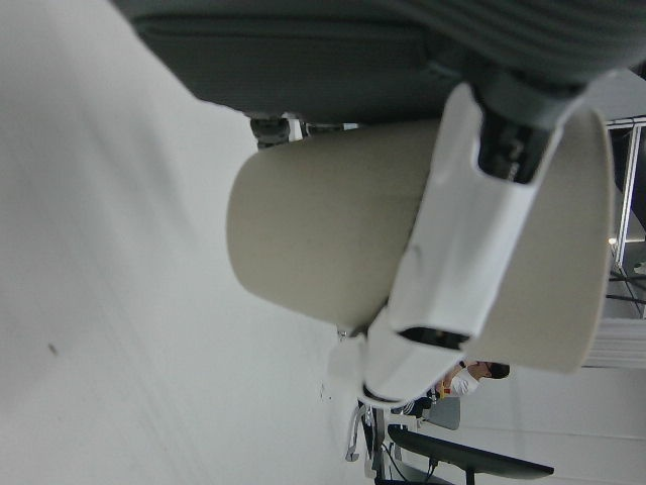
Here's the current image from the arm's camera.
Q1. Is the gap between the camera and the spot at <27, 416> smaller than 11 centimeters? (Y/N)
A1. N

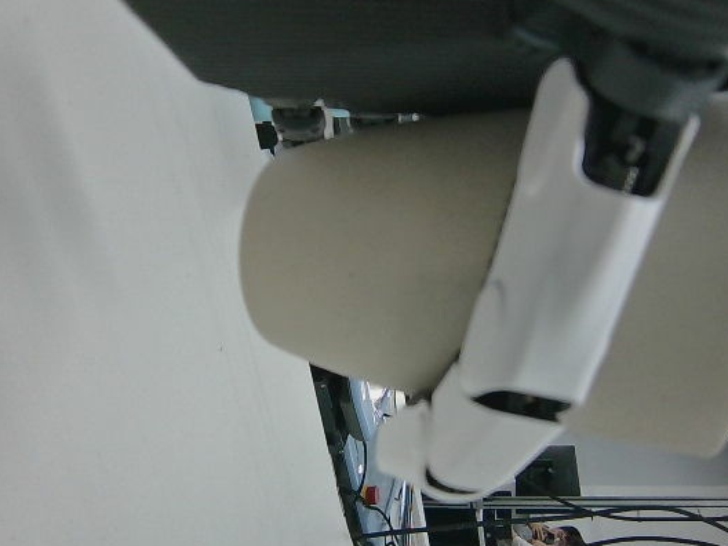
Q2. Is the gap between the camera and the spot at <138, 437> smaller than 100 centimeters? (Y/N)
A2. Y

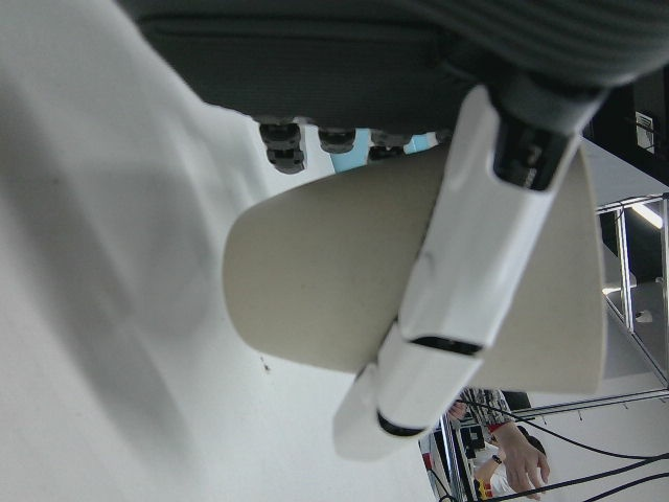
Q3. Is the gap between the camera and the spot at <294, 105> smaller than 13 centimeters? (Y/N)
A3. Y

